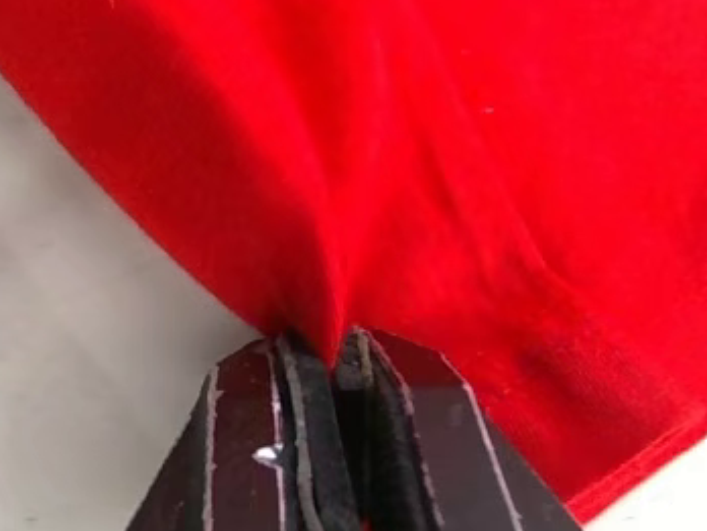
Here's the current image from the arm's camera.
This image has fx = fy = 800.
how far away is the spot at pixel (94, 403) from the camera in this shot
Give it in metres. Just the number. 0.098
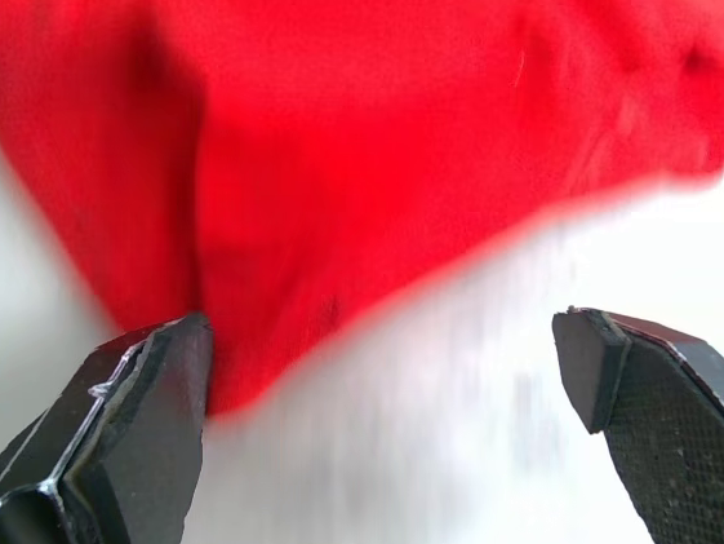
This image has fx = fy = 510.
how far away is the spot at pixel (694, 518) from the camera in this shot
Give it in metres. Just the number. 0.070
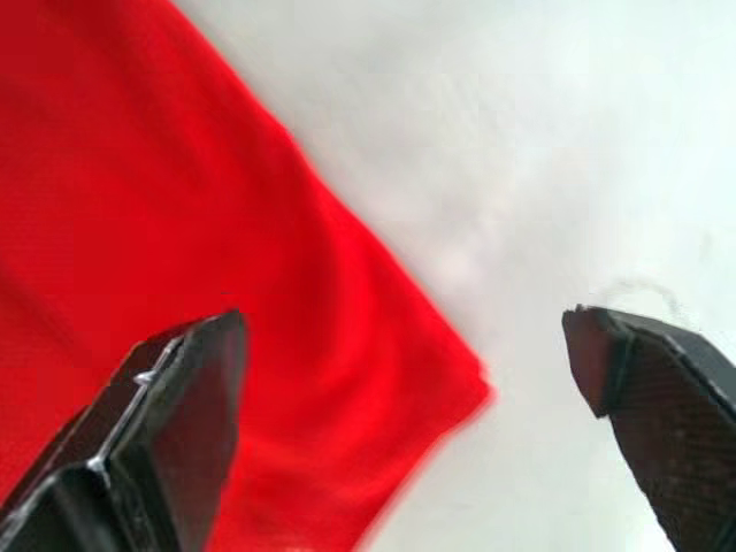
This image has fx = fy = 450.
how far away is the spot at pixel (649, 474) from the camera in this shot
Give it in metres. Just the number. 0.075
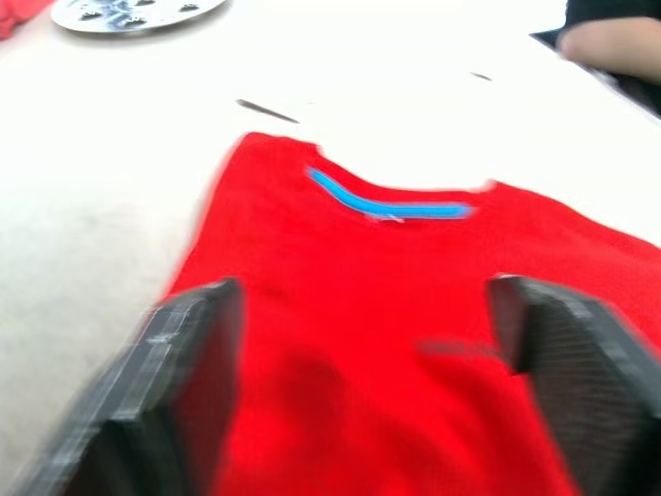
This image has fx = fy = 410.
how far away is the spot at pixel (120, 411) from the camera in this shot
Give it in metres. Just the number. 0.055
